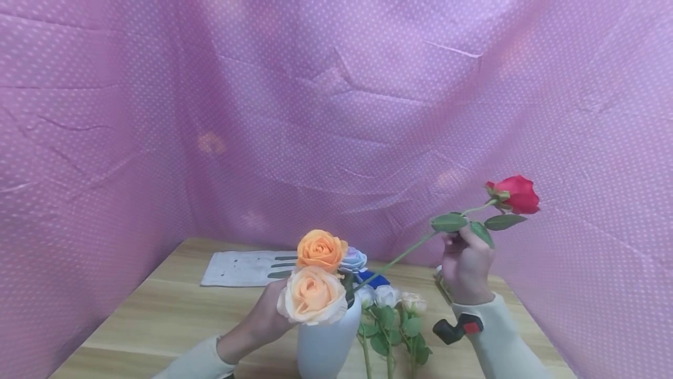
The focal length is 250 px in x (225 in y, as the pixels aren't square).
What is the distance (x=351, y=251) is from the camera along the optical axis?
0.367 m

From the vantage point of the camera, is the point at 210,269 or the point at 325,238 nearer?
the point at 325,238

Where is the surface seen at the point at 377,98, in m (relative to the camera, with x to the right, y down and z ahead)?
(0.073, -0.201, 0.502)

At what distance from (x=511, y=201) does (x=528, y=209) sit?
0.083 ft

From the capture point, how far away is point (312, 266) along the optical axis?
11.98 inches

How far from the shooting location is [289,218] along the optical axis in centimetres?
67.9

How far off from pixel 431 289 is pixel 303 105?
59.2cm

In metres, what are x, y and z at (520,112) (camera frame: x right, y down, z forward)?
(0.407, -0.193, 0.572)

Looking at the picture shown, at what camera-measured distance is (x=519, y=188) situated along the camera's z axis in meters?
0.393

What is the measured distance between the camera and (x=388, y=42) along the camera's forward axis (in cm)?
46.5

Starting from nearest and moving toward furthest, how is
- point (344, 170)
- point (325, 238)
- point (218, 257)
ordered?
1. point (325, 238)
2. point (344, 170)
3. point (218, 257)

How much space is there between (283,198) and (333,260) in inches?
14.50

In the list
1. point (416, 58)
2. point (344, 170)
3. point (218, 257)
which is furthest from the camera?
point (218, 257)

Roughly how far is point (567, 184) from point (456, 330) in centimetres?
53.0

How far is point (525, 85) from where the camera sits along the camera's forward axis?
54.4 cm

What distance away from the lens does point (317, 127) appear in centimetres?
53.3

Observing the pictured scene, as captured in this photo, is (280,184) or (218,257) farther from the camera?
(218,257)

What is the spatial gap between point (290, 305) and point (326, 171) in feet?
1.177

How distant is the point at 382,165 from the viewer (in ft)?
1.897

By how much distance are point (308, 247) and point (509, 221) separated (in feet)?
1.055

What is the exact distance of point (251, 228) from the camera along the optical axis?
72.7 centimetres

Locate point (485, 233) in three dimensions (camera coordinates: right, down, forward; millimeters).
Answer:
(232, 77, 405)

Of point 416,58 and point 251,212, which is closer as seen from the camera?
point 416,58
